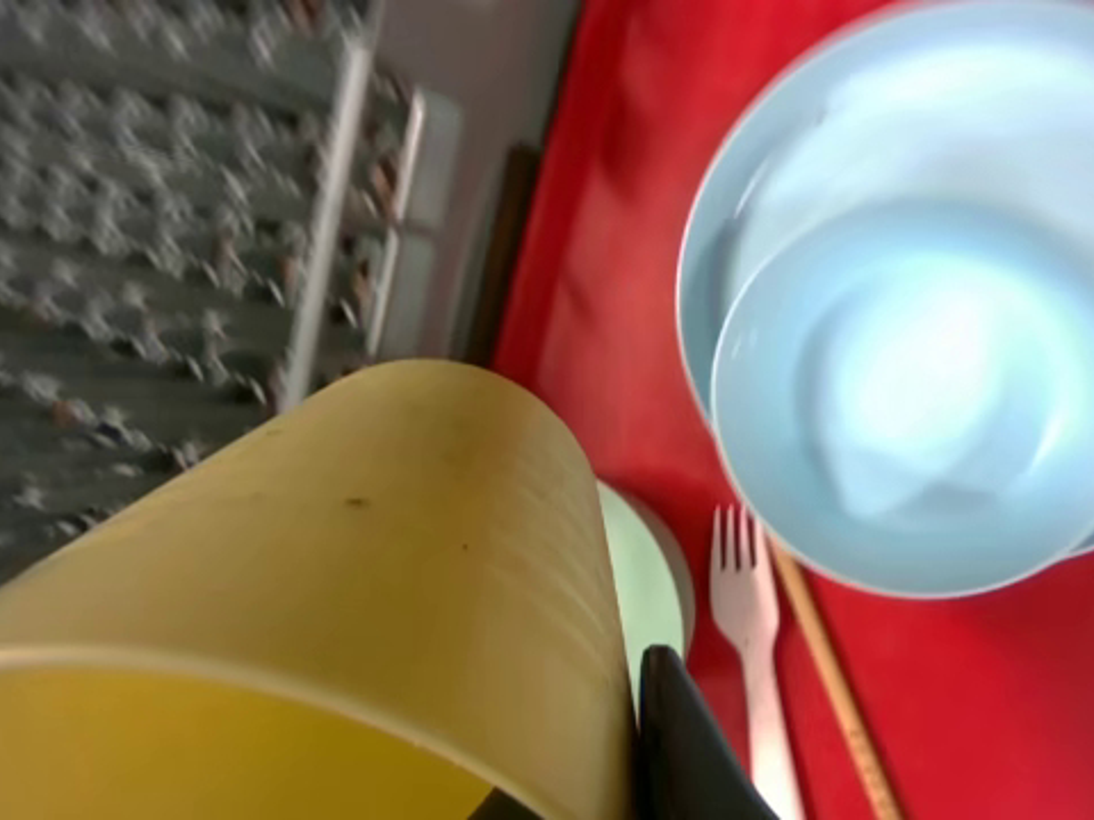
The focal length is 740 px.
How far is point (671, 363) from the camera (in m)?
0.299
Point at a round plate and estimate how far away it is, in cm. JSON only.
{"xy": [1070, 115], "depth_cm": 23.4}
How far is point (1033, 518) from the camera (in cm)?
23.1
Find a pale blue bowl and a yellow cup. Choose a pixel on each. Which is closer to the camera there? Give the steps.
Pale blue bowl: pixel (937, 374), depth ≈ 25.5 cm
Yellow cup: pixel (315, 648), depth ≈ 5.6 cm
Compare the depths: 5.6 < 25.5
Closer: yellow cup
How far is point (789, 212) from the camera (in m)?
0.276
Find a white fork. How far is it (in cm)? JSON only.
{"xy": [746, 600], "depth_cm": 28.2}
